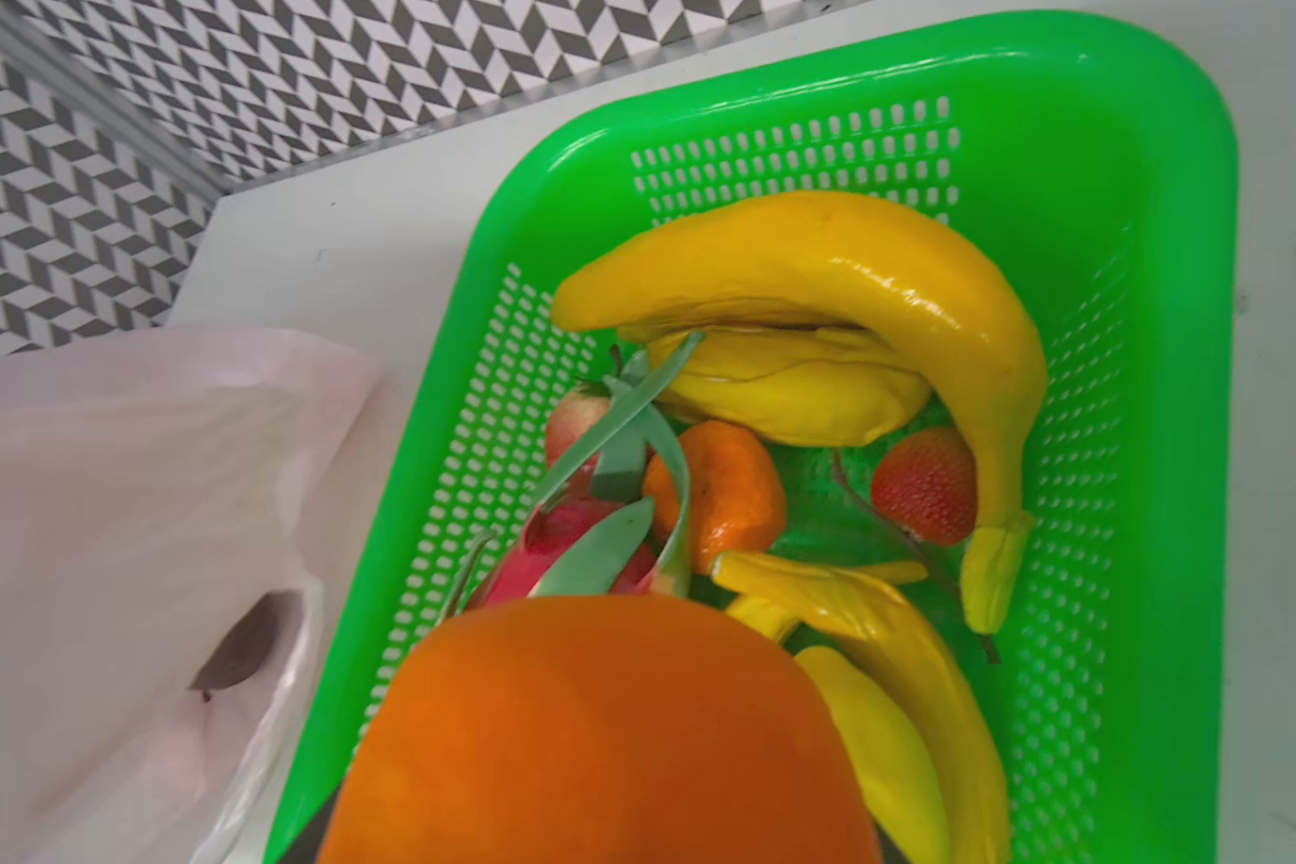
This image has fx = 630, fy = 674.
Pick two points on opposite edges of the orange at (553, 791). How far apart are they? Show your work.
Real span ≈ 5.8 cm
Opposite edges: (342, 791), (859, 791)
Span in the image = 859 − 342 = 517 px
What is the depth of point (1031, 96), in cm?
20.6
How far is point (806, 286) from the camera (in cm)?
20.9
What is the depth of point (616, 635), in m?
0.075
